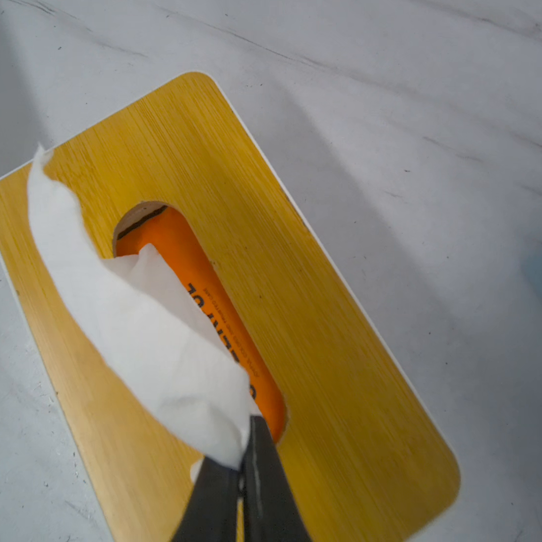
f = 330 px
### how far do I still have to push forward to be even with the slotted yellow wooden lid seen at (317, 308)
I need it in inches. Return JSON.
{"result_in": 2.0}

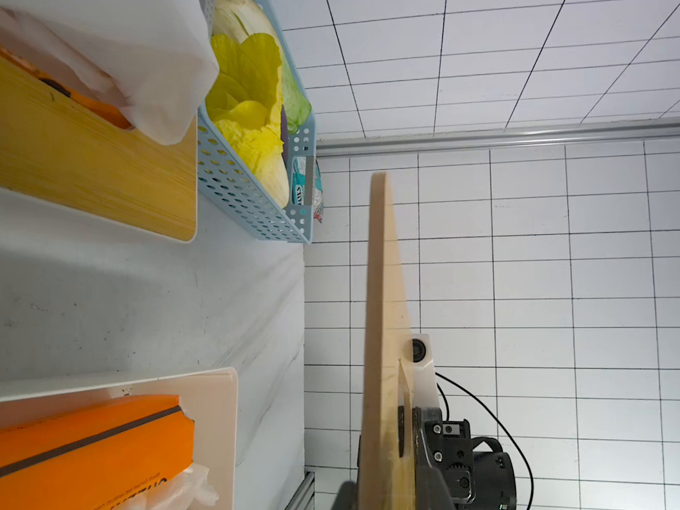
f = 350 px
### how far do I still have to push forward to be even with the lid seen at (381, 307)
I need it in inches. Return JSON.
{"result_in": 0.8}

